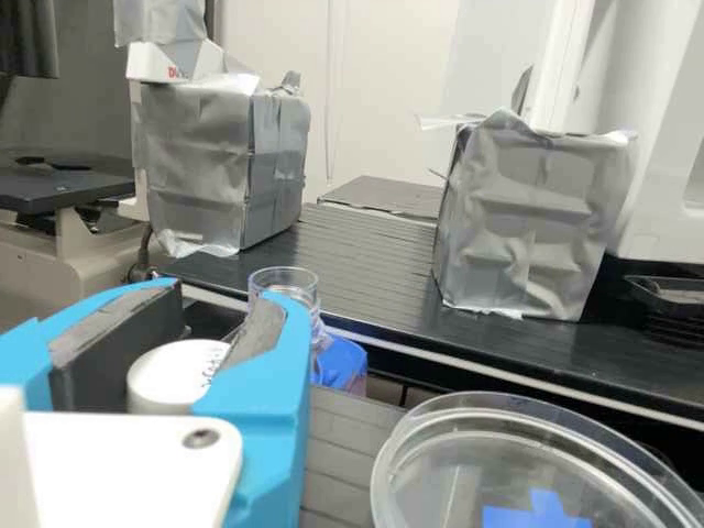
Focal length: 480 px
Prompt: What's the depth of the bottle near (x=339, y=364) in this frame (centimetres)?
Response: 24.4 centimetres

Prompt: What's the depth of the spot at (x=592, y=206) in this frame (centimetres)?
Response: 28.2 centimetres

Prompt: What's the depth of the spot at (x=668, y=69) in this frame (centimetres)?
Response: 27.5 centimetres

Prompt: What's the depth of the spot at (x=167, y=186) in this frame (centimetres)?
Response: 36.1 centimetres

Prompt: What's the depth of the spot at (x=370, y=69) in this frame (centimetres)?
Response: 110.4 centimetres

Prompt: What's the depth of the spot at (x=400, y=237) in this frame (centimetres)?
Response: 45.2 centimetres

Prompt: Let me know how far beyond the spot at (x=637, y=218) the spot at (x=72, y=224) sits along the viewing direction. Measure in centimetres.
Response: 9.8 centimetres

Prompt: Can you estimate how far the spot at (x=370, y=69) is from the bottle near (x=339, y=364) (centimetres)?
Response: 99.4 centimetres

